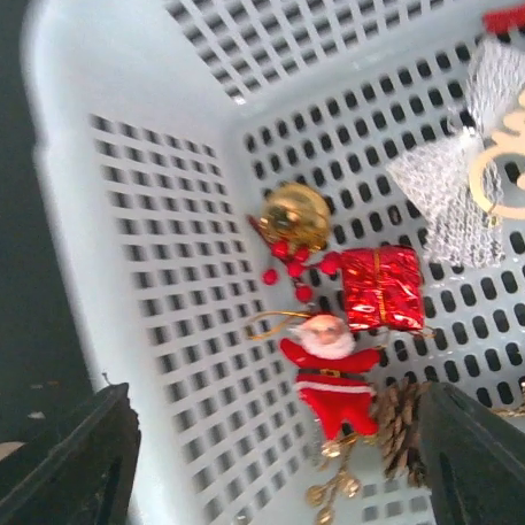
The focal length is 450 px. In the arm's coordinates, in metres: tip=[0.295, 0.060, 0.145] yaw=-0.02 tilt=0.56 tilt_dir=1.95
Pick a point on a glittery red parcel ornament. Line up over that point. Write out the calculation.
Glittery red parcel ornament: pixel (381, 278)
Going straight down, the gripper lands at: (334, 340)
Error right in the picture ~ 0.020 m
Error up in the picture ~ 0.026 m
Picture right, in the arm's axes = (cos(yaw), sin(yaw)) = (cos(-0.02), sin(-0.02)) = (1.000, -0.020)
Picture up, in the arm's axes = (-sin(yaw), cos(yaw)) = (0.020, 1.000)
Move = error right * picture right + error up * picture up = 0.020 * (1.000, -0.020) + 0.026 * (0.020, 1.000) = (0.021, 0.026) m
Target = tip + move = (0.295, 0.060) + (0.021, 0.026) = (0.316, 0.086) m
Distance to move = sqrt(0.021**2 + 0.026**2) = 0.033 m
Lined up to begin with (within 0.02 m)? 0.033 >= 0.02, so no
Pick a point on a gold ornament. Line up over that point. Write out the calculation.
Gold ornament: pixel (295, 214)
Going straight down, the gripper lands at: (334, 340)
Error right in the picture ~ -0.019 m
Error up in the picture ~ 0.058 m
Picture right, in the arm's axes = (cos(yaw), sin(yaw)) = (cos(-0.02), sin(-0.02)) = (1.000, -0.020)
Picture up, in the arm's axes = (-sin(yaw), cos(yaw)) = (0.020, 1.000)
Move = error right * picture right + error up * picture up = -0.019 * (1.000, -0.020) + 0.058 * (0.020, 1.000) = (-0.018, 0.058) m
Target = tip + move = (0.295, 0.060) + (-0.018, 0.058) = (0.277, 0.118) m
Distance to move = sqrt((-0.018)**2 + 0.058**2) = 0.061 m
Lined up to begin with (within 0.02 m)? 0.061 >= 0.02, so no
